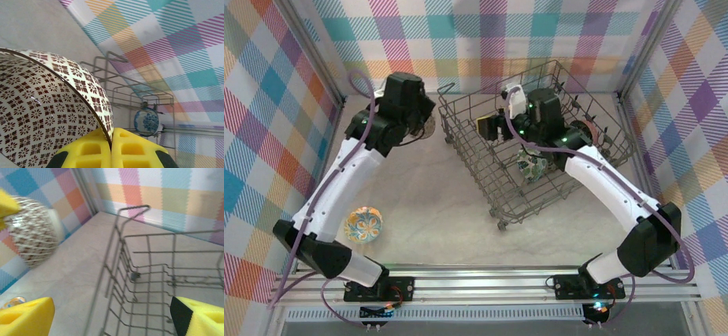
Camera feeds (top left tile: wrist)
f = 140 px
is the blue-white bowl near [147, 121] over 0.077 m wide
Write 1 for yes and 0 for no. 1
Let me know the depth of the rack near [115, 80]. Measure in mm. 614 mm
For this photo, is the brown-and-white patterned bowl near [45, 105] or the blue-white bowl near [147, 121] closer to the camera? the brown-and-white patterned bowl
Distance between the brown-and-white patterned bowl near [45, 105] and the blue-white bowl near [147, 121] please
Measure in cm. 52.8 cm
